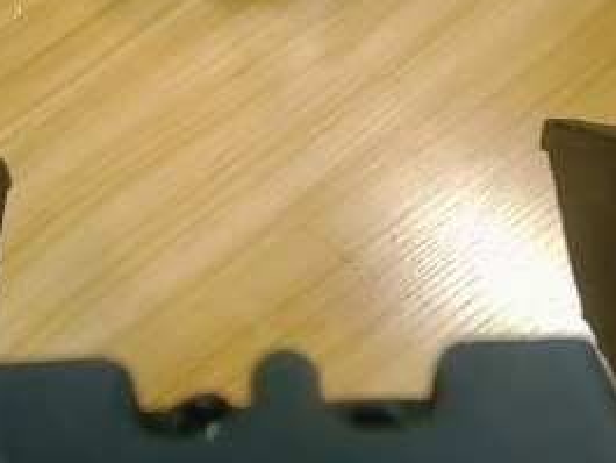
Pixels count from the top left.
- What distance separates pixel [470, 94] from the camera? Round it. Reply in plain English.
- The image puts pixel [470, 94] at a depth of 30cm.
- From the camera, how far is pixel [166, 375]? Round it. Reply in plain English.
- Measured from the camera, pixel [166, 375] is 26cm away.
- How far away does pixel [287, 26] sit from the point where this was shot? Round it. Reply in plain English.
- Pixel [287, 26] sits 29cm from the camera.
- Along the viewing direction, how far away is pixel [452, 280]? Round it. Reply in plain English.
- Pixel [452, 280] lies at roughly 28cm from the camera.
